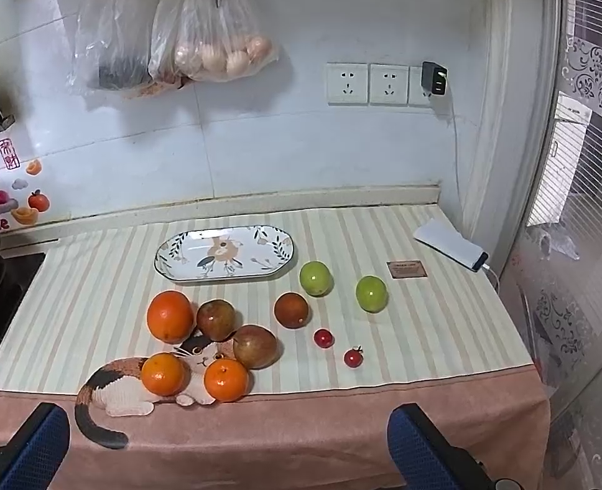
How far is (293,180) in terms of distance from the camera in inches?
34.68

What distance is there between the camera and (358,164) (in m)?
0.873

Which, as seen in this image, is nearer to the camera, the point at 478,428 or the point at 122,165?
the point at 478,428

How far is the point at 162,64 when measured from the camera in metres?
0.570

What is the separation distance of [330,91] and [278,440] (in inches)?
25.58

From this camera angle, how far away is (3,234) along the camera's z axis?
0.822 metres

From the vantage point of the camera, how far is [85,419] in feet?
1.542

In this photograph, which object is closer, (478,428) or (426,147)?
(478,428)

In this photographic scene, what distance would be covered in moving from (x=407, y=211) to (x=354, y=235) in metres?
0.176

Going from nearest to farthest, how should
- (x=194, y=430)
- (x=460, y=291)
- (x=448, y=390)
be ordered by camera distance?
(x=194, y=430) < (x=448, y=390) < (x=460, y=291)

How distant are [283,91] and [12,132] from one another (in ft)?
2.028

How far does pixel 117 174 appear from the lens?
801mm

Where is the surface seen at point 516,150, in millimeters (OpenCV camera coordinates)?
(468, -212, 717)

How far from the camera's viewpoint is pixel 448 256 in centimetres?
77.7

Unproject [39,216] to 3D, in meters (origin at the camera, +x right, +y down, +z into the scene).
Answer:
(-0.662, -0.093, 0.825)

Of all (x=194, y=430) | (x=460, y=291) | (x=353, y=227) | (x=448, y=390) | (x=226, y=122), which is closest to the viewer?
(x=194, y=430)

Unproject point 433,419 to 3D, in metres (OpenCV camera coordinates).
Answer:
(0.201, 0.240, 0.491)

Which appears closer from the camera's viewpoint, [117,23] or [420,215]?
[117,23]

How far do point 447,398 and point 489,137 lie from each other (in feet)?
1.712

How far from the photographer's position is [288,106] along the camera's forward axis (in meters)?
0.767

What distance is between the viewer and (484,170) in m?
0.765

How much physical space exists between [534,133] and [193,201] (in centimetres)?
79.1

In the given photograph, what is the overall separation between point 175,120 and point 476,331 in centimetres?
71.1
